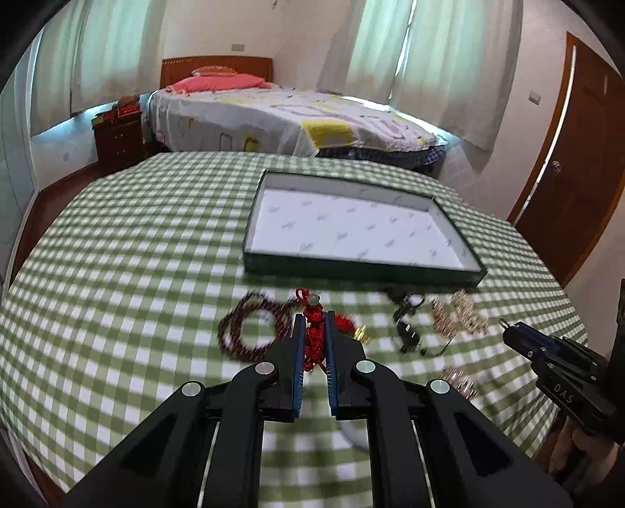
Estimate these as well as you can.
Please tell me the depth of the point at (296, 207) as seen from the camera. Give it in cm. 36.7 cm, roughly.
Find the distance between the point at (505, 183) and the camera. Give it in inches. Around 50.8 in.
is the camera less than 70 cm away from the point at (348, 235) Yes
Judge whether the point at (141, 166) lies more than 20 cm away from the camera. Yes
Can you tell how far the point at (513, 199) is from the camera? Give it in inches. Its depth is about 50.9 in.
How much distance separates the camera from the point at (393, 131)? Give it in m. About 1.083 m.
